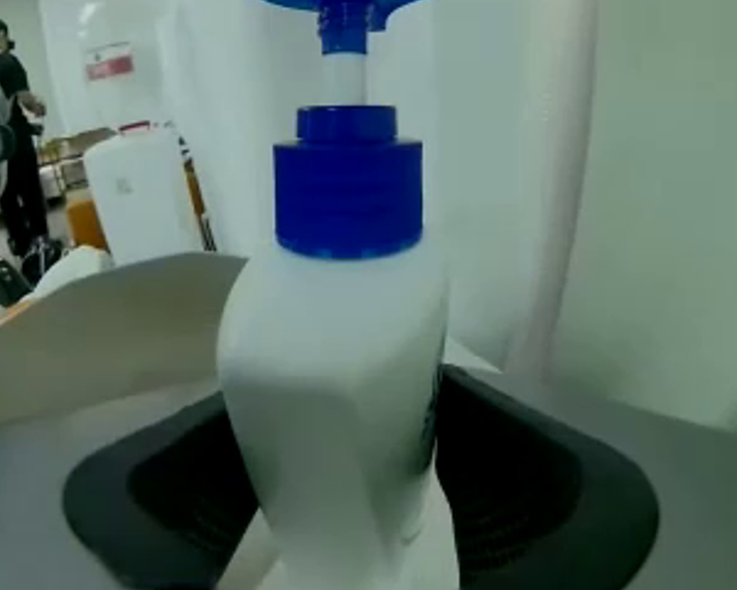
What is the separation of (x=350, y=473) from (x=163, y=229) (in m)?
1.33

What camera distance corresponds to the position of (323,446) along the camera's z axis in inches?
2.96

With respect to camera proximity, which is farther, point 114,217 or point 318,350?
point 114,217

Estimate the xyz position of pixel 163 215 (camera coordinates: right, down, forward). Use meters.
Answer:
(-0.704, -0.246, 1.152)

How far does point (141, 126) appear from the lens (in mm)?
1006

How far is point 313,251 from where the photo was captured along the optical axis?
0.224ft

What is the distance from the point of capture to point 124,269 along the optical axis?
0.987 feet

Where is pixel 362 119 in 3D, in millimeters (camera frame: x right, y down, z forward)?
(-1, -31, 61)

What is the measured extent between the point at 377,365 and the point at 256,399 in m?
0.02

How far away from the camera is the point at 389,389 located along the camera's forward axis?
0.07 meters

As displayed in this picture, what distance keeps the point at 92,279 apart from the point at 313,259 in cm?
32.4

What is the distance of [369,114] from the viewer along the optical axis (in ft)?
0.20

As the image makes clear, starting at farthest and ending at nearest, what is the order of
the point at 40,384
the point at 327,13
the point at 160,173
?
the point at 160,173 > the point at 40,384 > the point at 327,13

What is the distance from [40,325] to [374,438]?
0.33 meters

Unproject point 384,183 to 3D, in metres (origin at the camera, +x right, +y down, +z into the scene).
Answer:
(0.003, -0.019, 0.063)

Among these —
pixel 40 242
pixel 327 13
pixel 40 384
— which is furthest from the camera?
pixel 40 242

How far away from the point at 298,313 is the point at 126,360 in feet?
1.06

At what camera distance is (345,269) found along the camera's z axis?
6.7cm

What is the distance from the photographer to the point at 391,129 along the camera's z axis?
6.5 cm

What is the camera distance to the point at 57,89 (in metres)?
2.50

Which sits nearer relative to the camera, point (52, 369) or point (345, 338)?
point (345, 338)

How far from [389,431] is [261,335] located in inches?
1.32
